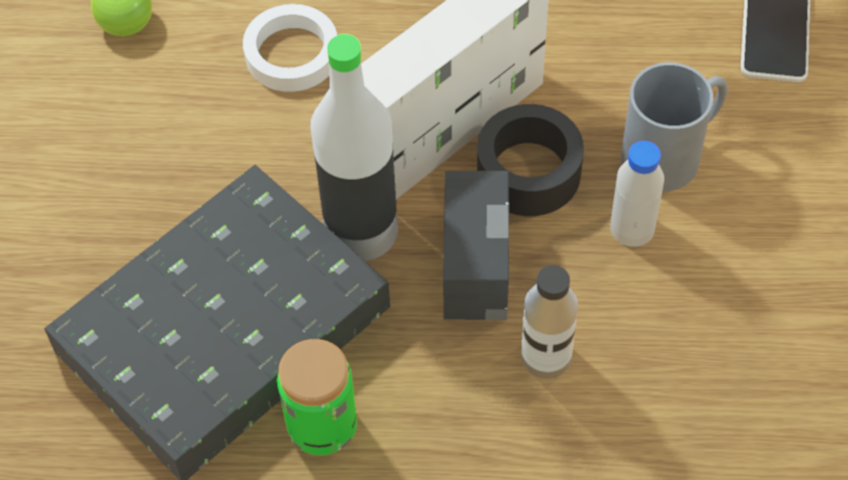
**Give the 3D distance separating the box @ (476, 245) and point (389, 113). Report lengths in m.**
about 0.15 metres

**Range to the box @ (476, 245) in m?**
about 1.60 metres

**Are the camera and the bottle @ (637, 196) separated by more than 0.8 metres? Reply YES or NO.**
YES

**How much distance lies between point (494, 75) and the jar @ (317, 397), point to point in m?**
about 0.42 metres

**the depth at point (399, 256) in m?**
about 1.69 metres

**Depth to the jar @ (317, 397), please. Report lengths in m.**
about 1.48 metres

**Can you estimate how far point (132, 302) is from the bottle @ (637, 196) in m?**
about 0.50 metres

